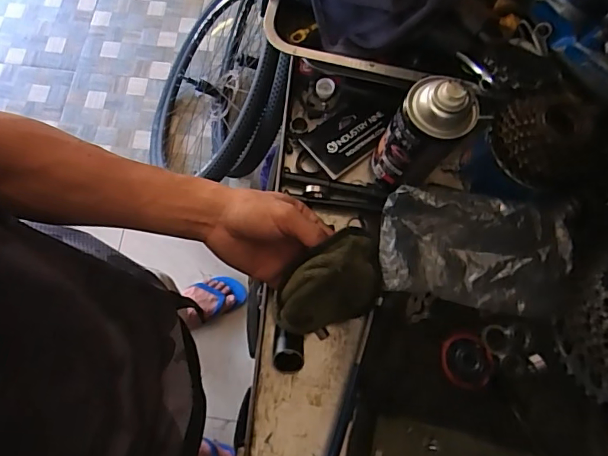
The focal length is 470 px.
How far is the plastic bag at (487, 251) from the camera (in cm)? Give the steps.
Opposite edges: (378, 239), (572, 263)
Actual size ≈ 20.2 cm
Size in the image = √((572 − 378)² + (263 − 239)²) = 195 px
Depth = focal length × actual size / size in the image = 470 × 20.2 / 195 = 48.7 cm
